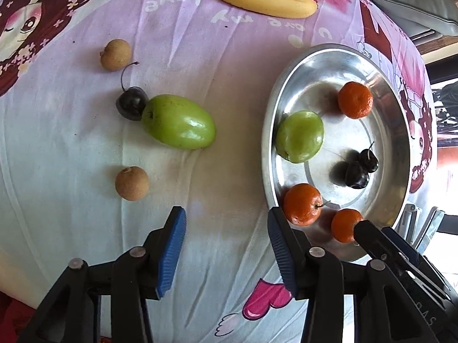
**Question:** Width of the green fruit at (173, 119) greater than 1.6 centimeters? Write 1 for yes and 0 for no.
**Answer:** 1

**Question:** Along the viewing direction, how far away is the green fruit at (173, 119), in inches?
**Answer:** 5 inches.

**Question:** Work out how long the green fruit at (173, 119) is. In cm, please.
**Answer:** 5 centimeters.

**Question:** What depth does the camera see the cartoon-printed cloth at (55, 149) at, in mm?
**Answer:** 135 millimeters.

